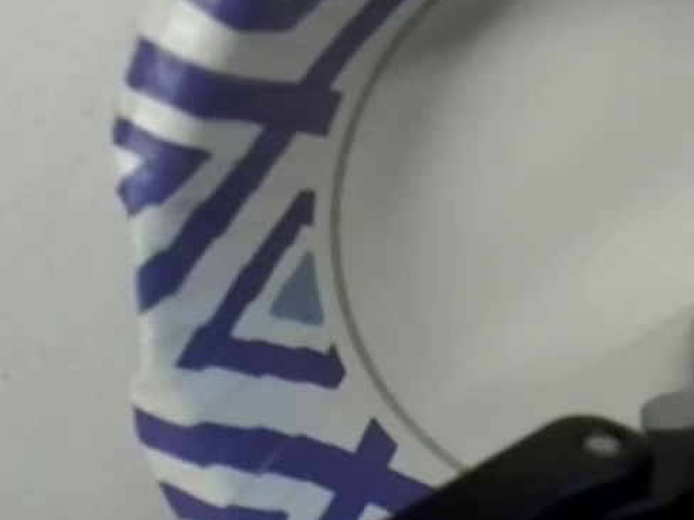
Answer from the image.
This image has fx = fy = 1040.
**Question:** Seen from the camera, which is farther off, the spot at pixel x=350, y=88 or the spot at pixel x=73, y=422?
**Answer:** the spot at pixel x=73, y=422

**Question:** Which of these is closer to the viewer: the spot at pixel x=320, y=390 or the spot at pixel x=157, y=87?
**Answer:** the spot at pixel x=157, y=87

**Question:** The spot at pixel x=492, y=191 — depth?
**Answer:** 0.159 metres

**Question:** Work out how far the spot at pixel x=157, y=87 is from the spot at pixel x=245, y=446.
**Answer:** 0.052 metres

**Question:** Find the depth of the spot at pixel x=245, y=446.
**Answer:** 0.153 metres

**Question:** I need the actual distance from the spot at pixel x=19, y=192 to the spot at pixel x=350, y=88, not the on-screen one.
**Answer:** 0.056 metres

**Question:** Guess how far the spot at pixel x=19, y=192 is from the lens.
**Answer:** 0.173 metres

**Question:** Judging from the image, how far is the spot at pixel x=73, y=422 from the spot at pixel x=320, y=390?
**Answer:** 0.046 metres

